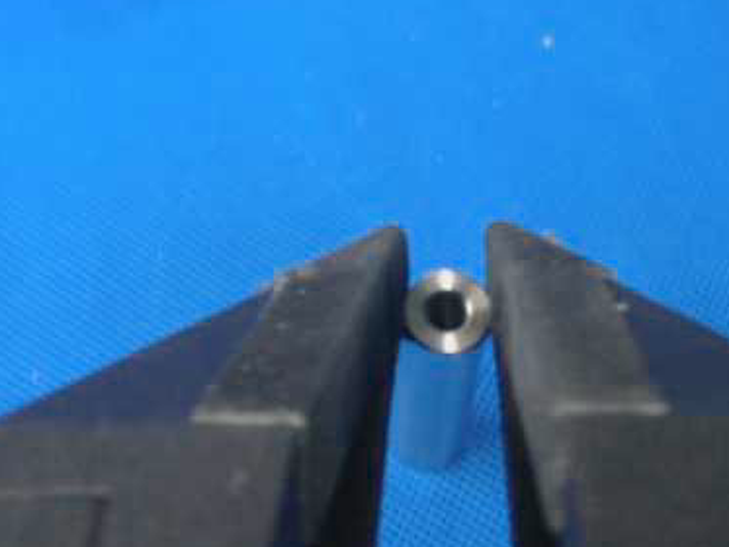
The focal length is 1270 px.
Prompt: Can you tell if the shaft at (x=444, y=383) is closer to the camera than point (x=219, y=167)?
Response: yes

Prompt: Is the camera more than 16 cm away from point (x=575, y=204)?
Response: yes

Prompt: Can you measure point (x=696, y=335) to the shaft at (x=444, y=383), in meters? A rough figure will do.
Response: 0.05 m

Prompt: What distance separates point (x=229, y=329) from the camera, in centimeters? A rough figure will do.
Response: 12 cm

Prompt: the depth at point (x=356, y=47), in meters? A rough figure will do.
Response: 0.24 m

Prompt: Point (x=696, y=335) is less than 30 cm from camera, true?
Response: yes

